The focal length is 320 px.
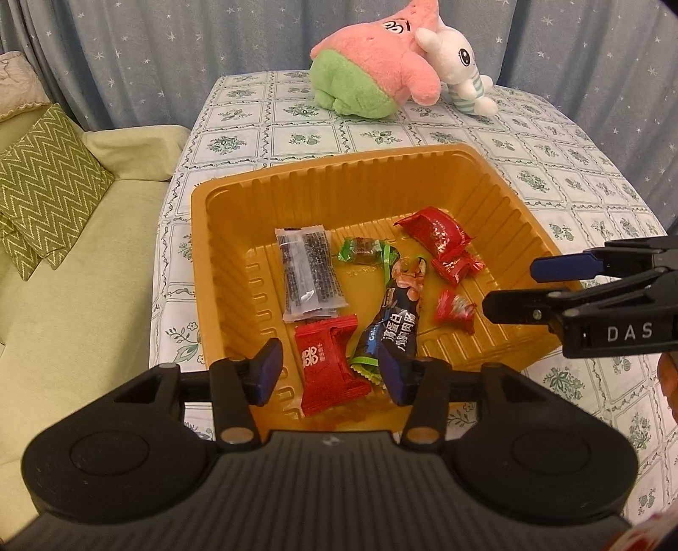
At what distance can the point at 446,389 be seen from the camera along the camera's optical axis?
0.079 metres

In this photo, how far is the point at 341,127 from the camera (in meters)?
0.402

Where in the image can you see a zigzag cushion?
(43, 178)

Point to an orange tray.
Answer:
[339, 165]

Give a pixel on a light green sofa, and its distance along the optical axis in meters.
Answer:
(64, 297), 0.595 meters

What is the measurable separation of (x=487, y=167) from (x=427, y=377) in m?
0.257

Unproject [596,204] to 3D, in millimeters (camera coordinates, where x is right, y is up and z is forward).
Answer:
(411, 100, 354)

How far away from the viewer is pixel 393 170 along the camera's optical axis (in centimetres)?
27.5

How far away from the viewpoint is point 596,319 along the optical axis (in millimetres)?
102

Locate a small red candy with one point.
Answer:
(456,310)

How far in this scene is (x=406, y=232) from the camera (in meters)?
0.298

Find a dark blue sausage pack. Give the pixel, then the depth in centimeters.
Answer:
(398,314), 22.1 centimeters

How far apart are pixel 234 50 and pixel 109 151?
0.496m

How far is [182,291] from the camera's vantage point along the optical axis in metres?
0.247

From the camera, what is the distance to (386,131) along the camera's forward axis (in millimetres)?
402

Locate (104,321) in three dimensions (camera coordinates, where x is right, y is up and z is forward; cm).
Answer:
(-51.6, -11.9, 57.8)

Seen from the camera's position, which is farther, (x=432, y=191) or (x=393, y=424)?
(x=432, y=191)

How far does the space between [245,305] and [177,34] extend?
829 millimetres

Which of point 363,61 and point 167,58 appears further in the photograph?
point 167,58

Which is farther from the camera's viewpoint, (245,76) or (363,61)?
(245,76)

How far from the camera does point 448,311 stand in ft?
0.770

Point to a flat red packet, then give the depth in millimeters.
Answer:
(326, 365), 196 millimeters

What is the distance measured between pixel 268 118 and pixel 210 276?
1.035 ft
